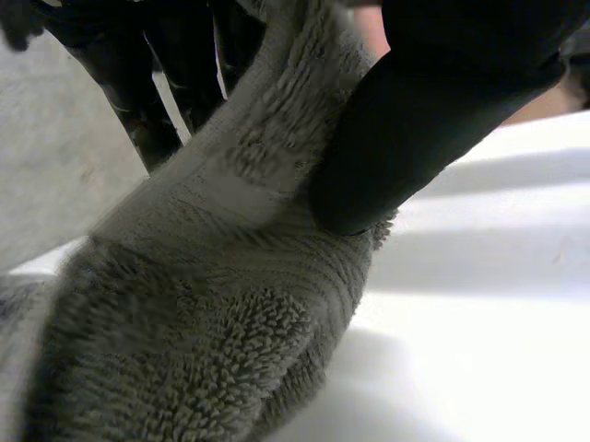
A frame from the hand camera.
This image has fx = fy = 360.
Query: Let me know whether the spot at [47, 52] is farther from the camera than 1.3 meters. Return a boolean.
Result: false
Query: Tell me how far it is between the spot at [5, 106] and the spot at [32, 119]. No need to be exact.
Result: 0.04 meters
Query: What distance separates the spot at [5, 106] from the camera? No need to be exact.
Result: 0.63 meters
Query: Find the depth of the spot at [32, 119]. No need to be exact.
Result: 0.66 meters
